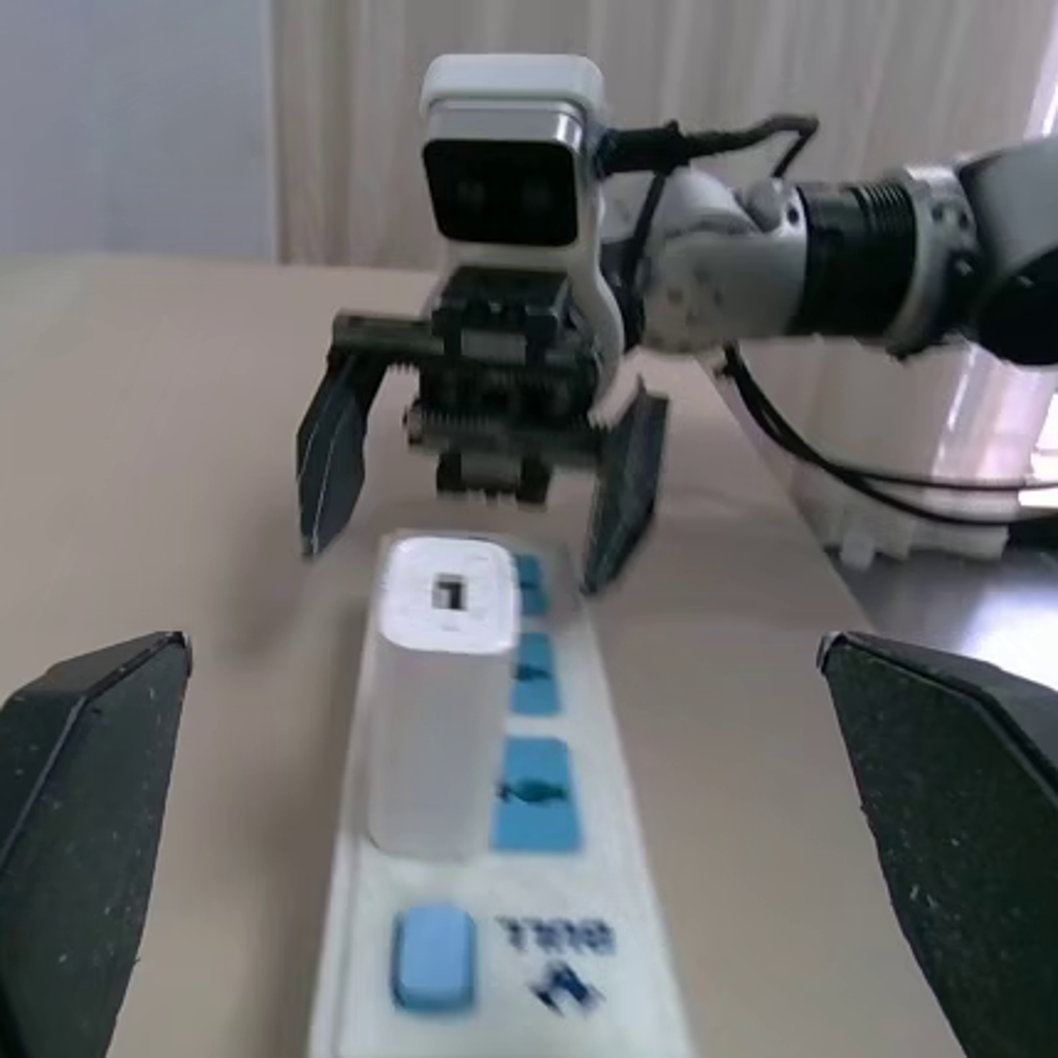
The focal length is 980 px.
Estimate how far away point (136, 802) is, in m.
0.086
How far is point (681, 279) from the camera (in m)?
0.338
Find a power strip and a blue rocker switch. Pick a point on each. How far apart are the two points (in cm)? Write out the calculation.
Power strip: at (499, 1024), depth ≈ 15.2 cm
Blue rocker switch: at (435, 938), depth ≈ 16.2 cm
Gap in the image plane ≈ 1.4 cm
Depth gap = 16.2 − 15.2 = 1.0 cm
Straight-line distance = √(gap in the image plane² + depth gap²) = √(1.4² + 1.0²) = 1.7 cm
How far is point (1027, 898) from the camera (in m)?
0.070
